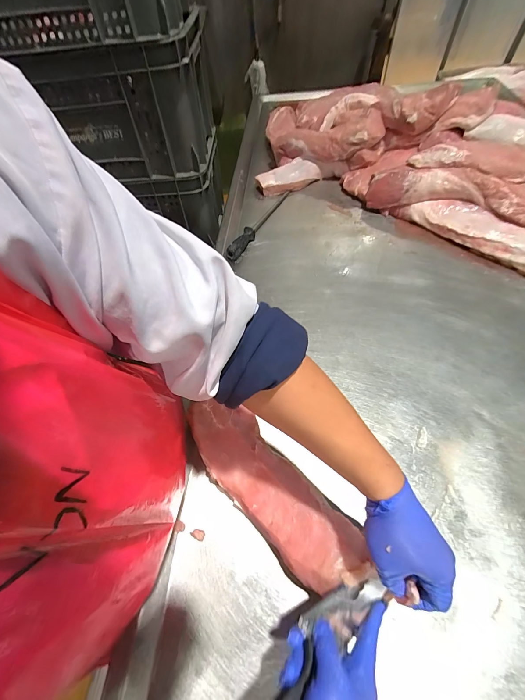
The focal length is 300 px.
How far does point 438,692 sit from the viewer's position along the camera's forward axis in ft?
1.198

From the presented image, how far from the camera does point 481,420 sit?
1.866 feet

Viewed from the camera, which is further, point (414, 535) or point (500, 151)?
point (500, 151)

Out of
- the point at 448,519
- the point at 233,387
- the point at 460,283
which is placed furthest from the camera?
the point at 460,283

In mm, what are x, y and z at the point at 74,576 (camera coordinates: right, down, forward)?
(-148, 178, 222)

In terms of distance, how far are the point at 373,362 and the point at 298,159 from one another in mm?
795

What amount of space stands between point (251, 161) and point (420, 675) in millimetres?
1465

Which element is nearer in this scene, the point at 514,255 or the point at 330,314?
the point at 330,314

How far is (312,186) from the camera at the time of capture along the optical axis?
108.1cm

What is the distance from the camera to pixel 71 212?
0.191m

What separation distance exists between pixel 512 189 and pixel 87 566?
3.766 feet

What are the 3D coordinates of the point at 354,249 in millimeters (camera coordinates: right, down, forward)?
(252, -281, 881)

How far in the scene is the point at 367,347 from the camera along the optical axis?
673 mm

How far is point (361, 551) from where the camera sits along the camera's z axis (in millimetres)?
383

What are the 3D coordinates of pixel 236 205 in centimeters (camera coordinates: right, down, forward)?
(-9.6, -49.4, 104.8)

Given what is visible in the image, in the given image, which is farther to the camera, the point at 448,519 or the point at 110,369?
the point at 448,519

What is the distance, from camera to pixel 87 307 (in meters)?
0.221

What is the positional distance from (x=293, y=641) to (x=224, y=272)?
383 mm

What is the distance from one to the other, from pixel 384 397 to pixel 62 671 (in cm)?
56.2

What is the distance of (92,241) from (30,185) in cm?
4.4

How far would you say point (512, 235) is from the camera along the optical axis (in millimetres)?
811

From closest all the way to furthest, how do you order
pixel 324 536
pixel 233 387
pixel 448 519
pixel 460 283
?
pixel 233 387, pixel 324 536, pixel 448 519, pixel 460 283

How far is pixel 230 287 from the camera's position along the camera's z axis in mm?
264
